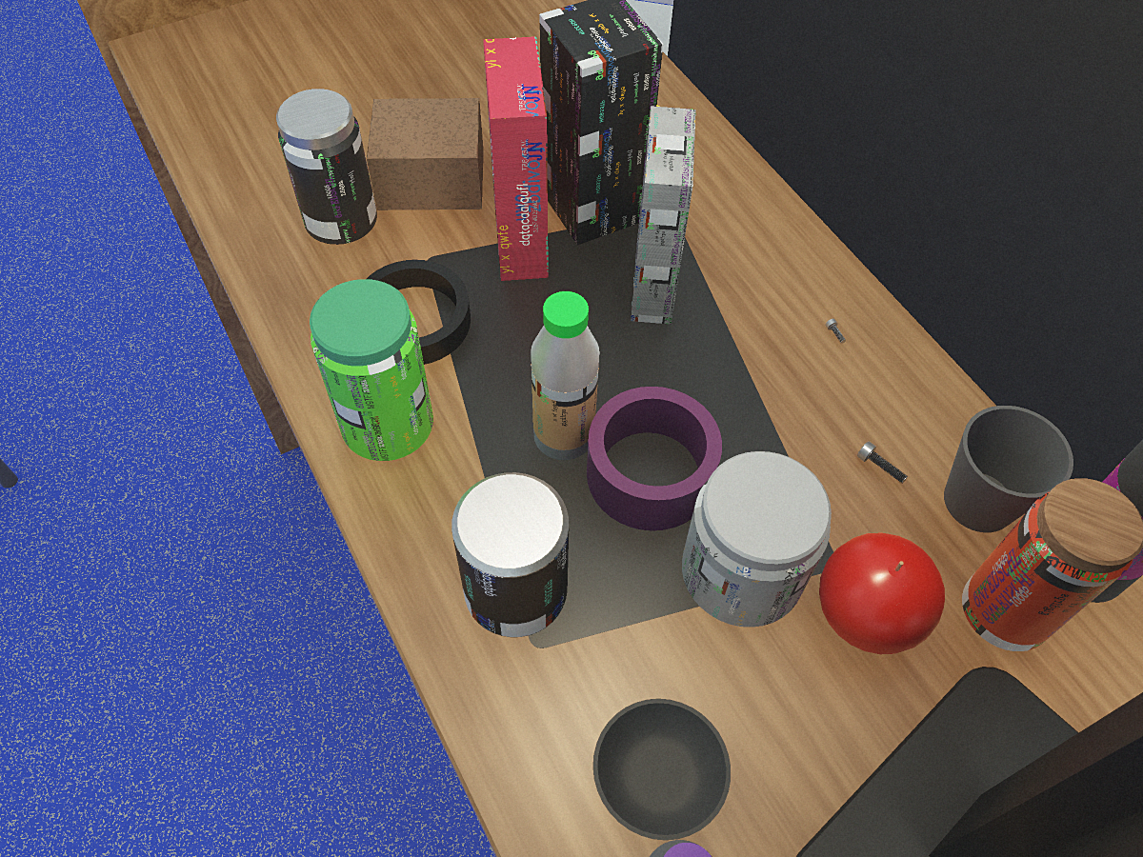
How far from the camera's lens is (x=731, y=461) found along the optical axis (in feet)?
2.145

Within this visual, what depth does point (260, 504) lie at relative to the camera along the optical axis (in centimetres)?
168.8

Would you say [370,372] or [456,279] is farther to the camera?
[456,279]

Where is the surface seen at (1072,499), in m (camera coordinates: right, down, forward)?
(0.302, 0.043, 0.598)

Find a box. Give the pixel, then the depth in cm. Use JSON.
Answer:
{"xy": [518, 155], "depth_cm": 75.5}

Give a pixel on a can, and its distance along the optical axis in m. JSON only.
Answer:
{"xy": [512, 552], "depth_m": 0.610}

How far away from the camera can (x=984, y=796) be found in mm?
614

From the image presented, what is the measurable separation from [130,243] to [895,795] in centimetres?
186.3

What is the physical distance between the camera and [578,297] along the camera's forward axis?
2.172 feet

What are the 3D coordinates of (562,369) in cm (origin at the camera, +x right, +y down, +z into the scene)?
(-0.6, -4.0, 67.9)

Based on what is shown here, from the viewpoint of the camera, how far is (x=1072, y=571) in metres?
0.591

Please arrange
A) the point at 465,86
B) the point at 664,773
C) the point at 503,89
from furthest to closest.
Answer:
the point at 465,86
the point at 503,89
the point at 664,773

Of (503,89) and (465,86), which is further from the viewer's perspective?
(465,86)

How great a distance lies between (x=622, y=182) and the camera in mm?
858

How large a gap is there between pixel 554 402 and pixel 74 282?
1.595 m

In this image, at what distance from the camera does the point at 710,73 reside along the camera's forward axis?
1.416m

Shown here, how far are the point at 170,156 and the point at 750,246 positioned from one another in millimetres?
559

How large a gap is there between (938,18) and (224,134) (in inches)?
28.47

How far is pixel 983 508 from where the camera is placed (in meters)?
0.710
